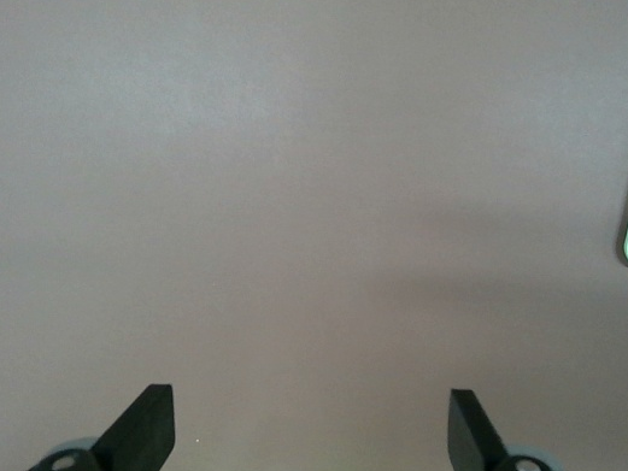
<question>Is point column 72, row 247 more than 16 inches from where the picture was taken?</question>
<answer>Yes.</answer>
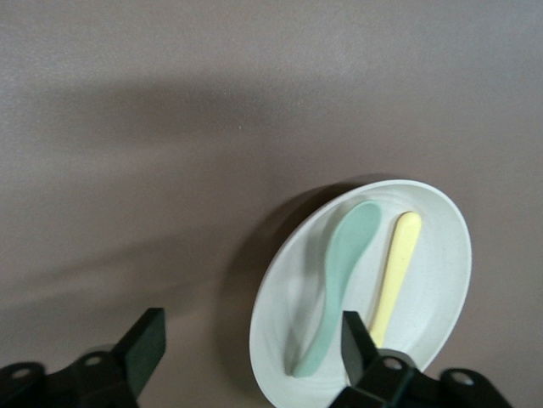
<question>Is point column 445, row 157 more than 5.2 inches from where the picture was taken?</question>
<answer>Yes.</answer>
